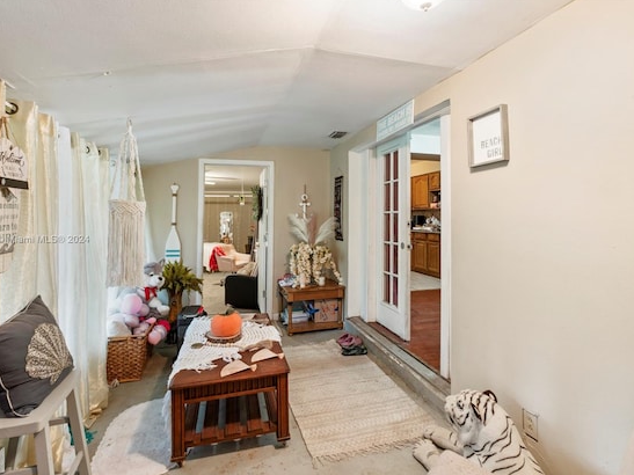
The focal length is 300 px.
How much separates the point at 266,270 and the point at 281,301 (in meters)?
0.46

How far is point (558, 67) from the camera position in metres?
1.33

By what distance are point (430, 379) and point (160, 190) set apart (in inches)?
138

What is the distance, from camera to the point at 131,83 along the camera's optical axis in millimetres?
1521

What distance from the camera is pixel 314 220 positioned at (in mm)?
4100

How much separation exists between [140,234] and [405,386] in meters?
2.15

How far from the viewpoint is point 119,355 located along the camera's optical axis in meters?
2.36

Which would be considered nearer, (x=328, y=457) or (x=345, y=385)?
(x=328, y=457)

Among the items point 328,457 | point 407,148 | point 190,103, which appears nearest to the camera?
point 328,457

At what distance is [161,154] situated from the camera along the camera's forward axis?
10.5 feet

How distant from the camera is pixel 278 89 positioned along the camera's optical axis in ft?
6.99

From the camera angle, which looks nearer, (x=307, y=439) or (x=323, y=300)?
(x=307, y=439)

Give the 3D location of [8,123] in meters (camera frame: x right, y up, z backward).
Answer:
(-1.28, 0.47, -1.24)

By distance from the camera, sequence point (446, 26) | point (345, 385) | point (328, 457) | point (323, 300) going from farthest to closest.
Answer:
point (323, 300) → point (345, 385) → point (328, 457) → point (446, 26)

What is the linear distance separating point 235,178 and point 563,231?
5640 mm

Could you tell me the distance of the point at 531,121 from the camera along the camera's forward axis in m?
1.45

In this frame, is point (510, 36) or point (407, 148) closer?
point (510, 36)

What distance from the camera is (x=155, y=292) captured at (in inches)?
122

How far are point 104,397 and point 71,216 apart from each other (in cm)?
124

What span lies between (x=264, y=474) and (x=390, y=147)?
283cm

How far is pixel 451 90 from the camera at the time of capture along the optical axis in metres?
1.94

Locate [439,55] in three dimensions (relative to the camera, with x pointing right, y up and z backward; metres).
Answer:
(0.66, 0.99, -1.67)

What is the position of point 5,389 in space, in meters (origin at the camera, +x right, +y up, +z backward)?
(-1.05, -0.51, -1.00)
